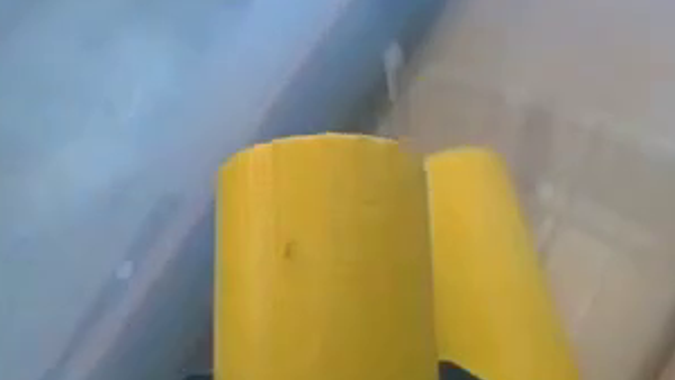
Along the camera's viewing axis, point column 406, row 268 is 9.4 centimetres out.
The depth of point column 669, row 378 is 17.8 centimetres.
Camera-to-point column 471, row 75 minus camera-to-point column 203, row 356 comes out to 3.9 centimetres.
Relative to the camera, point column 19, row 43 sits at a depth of 132.8 centimetres.
